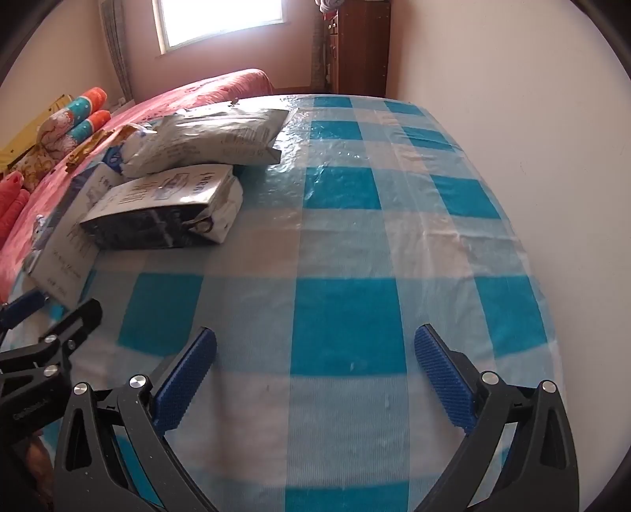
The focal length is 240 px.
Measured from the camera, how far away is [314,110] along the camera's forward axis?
291mm

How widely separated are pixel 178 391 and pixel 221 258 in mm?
92

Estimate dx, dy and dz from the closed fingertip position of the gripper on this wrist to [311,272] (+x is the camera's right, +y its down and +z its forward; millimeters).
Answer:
(-5, -30, 11)

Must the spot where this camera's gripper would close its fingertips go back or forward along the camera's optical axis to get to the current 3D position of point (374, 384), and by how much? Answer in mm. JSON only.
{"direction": "back", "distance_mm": 26}

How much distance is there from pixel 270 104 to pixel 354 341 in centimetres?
35.9

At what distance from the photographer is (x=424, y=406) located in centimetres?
9.4

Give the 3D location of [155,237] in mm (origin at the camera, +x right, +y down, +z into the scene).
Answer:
(-112, -16, 140)

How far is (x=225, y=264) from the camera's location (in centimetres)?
14.4

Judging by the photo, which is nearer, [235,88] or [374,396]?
[374,396]

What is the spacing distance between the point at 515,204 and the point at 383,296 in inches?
19.75

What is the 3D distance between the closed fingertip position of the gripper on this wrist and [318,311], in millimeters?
11

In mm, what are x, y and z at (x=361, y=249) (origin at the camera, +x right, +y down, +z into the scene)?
(27, -8, 149)

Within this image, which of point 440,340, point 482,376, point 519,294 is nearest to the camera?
point 482,376

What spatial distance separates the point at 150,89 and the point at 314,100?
10.024ft

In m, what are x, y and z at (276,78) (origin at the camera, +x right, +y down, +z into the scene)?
(-0.437, -1.927, 2.011)

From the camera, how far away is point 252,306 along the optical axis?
5.01 inches

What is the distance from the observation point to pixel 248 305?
0.420 feet

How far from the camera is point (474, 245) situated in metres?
0.150

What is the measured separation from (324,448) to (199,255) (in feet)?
0.441

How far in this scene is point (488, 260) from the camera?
143mm

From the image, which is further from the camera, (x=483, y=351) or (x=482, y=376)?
(x=483, y=351)

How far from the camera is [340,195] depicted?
17.8cm

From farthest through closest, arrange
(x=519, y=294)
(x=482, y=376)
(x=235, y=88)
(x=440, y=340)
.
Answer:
(x=235, y=88) → (x=519, y=294) → (x=440, y=340) → (x=482, y=376)

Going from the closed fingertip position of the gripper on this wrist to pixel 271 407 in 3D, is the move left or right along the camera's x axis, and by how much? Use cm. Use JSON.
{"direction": "left", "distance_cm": 2.2}

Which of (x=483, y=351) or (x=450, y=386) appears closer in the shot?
(x=450, y=386)

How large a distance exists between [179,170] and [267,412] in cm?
17.2

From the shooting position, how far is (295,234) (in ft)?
0.513
